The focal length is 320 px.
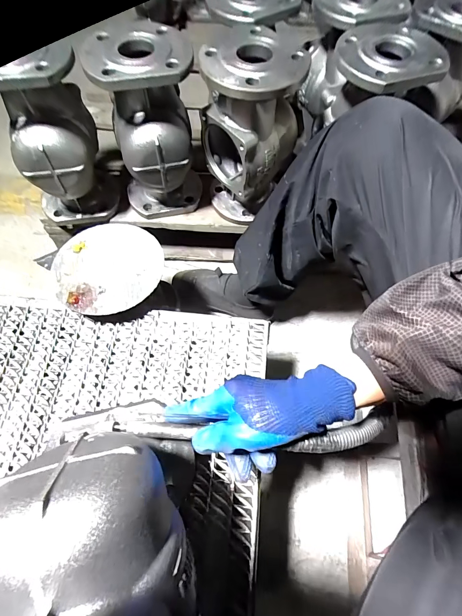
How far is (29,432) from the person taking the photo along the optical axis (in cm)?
42.4

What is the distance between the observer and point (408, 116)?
12.48 inches

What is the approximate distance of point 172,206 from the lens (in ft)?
2.22

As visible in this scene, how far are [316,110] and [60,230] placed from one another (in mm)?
596

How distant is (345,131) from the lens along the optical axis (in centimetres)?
34.1

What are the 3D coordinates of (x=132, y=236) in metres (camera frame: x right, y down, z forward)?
(-0.160, -0.116, 0.520)

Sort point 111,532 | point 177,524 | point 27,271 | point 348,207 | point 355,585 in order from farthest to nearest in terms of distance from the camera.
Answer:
point 27,271 > point 355,585 > point 348,207 > point 177,524 > point 111,532

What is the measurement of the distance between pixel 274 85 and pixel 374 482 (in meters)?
0.69

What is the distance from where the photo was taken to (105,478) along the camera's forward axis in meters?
0.20

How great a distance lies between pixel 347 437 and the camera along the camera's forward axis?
1.068ft

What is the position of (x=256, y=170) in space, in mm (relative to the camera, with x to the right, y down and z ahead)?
(45, -236, 552)

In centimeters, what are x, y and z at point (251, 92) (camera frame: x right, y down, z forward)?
(2.8, -29.0, 43.2)

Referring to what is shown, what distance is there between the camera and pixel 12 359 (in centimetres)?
46.9

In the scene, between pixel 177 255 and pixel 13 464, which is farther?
pixel 177 255

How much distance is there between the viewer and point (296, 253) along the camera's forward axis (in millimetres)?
482

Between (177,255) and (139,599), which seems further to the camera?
(177,255)

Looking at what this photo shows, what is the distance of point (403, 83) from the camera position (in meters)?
0.44

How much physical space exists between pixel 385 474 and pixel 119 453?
21.80 inches

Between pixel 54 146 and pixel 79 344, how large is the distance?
0.31m

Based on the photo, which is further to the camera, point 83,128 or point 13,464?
point 83,128

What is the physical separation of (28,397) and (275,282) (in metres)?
0.40

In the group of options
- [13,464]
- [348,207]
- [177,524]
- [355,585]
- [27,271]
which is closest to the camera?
[177,524]

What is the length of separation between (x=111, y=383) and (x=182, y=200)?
1.384 ft
